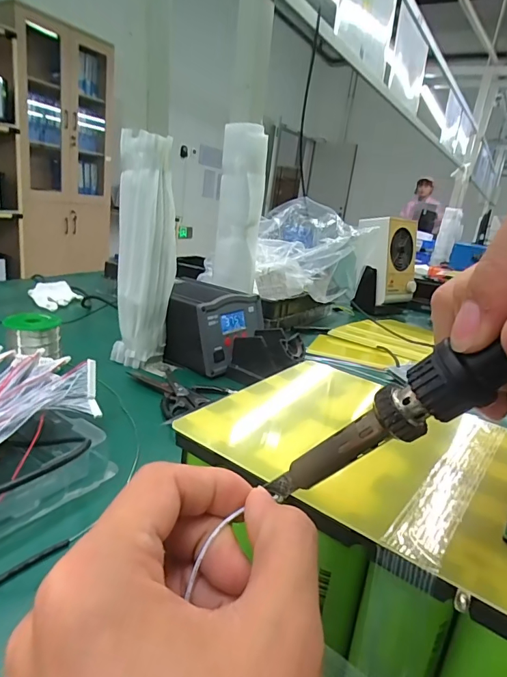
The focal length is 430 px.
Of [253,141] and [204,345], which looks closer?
[204,345]

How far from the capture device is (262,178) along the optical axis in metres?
0.706

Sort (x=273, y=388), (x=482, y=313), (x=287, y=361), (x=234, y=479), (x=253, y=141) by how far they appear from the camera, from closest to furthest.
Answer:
(x=482, y=313) → (x=234, y=479) → (x=273, y=388) → (x=287, y=361) → (x=253, y=141)

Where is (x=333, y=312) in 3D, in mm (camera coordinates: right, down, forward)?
(205, -68, 1106)

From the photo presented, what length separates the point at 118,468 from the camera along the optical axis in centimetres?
40.2

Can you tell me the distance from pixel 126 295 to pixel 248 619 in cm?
52.1

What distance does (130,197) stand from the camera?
1.778 ft

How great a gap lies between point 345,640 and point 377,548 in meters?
0.055

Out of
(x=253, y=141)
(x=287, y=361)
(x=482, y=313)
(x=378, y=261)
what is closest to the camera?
(x=482, y=313)

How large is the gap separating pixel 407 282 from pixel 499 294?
110.6 centimetres

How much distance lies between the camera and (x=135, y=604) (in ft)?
0.325

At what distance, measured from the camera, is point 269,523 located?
0.134 metres

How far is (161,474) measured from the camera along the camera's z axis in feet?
0.452

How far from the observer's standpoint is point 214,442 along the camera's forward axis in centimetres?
20.3

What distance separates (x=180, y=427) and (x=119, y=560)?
10.7 cm

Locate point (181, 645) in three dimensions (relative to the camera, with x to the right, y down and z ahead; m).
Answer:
(-0.016, 0.068, 0.096)

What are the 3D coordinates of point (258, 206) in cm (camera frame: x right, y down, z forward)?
(0.8, -21.7, 71.0)

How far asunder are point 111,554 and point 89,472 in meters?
0.307

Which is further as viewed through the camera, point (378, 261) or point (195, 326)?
point (378, 261)

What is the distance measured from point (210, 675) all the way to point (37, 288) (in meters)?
0.924

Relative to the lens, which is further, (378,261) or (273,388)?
(378,261)

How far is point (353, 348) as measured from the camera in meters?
0.845

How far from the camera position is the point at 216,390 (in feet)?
1.853
